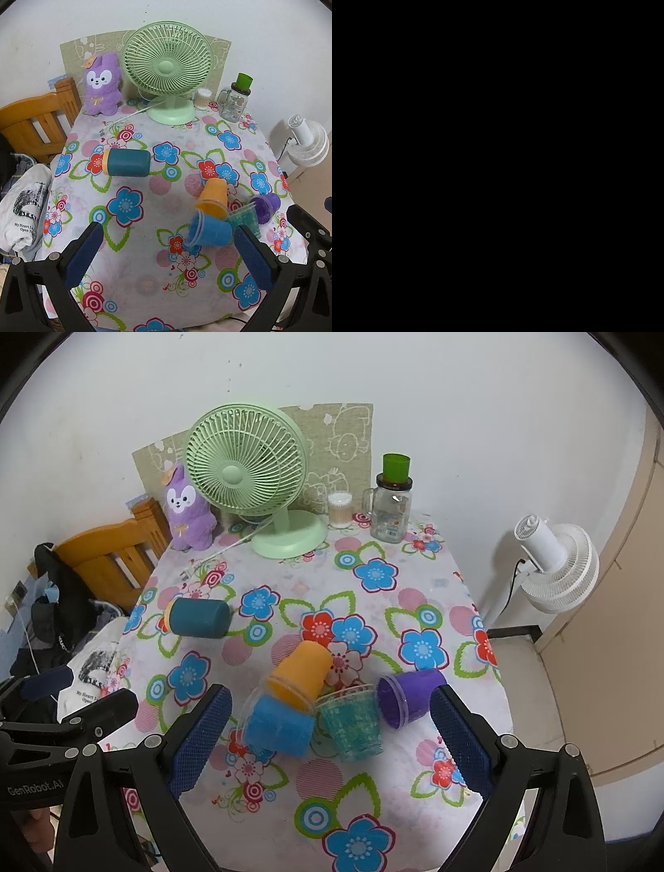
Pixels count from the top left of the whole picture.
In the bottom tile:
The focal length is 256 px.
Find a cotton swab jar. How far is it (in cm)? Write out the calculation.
Location: (339, 510)
Edge pixels: (327, 511), (353, 508)
Span in pixels = √((353 − 327)² + (511 − 508)²) = 26 px
Actual span ≈ 5.5 cm
Distance from the camera = focal length × actual span / span in pixels = 256 × 5.5 / 26 = 54.2 cm
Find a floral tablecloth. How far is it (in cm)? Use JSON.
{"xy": [291, 581], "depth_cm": 46.8}
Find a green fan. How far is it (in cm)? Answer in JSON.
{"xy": [253, 477], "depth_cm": 33.0}
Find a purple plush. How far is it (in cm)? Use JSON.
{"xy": [187, 515], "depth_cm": 48.7}
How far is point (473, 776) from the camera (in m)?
0.065
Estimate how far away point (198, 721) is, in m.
0.080
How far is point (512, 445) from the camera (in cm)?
41.8
